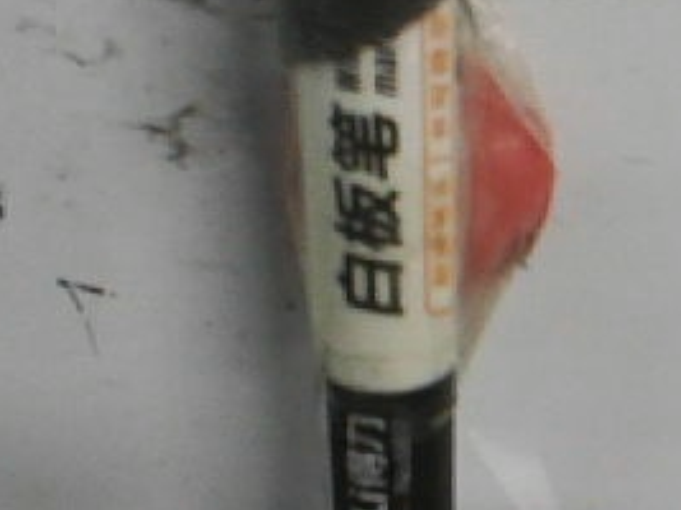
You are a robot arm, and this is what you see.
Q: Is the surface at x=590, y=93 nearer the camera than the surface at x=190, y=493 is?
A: Yes
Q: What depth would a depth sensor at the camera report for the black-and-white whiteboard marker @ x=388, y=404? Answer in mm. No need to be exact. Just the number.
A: 125
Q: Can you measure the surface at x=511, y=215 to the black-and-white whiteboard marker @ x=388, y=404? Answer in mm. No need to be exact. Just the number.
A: 24
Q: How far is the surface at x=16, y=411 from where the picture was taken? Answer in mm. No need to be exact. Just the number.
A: 158
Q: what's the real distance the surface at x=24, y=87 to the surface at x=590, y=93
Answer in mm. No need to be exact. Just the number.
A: 62
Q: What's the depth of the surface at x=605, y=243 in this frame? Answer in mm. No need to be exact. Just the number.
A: 147
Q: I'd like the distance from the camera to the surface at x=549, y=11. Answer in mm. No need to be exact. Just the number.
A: 136
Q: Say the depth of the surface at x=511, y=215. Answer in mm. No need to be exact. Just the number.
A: 130
